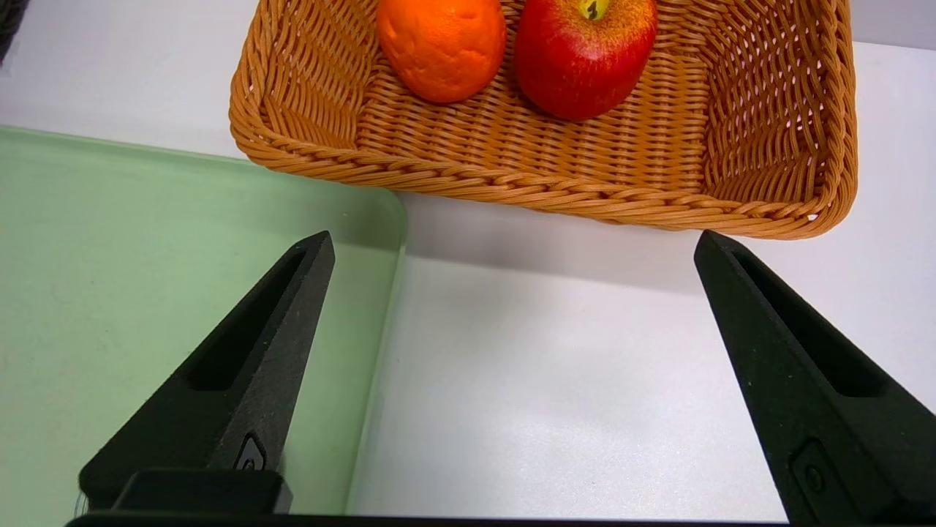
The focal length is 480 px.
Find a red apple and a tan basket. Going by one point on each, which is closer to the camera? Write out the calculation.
Red apple: pixel (583, 45), depth ≈ 24.6 cm
Tan basket: pixel (719, 154), depth ≈ 28.7 cm
Compare the depths: 24.6 < 28.7
Closer: red apple
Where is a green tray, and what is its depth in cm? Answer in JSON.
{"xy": [148, 231], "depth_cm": 30.4}
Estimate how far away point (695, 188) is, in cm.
29.1
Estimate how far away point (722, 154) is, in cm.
28.6
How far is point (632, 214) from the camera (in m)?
0.21
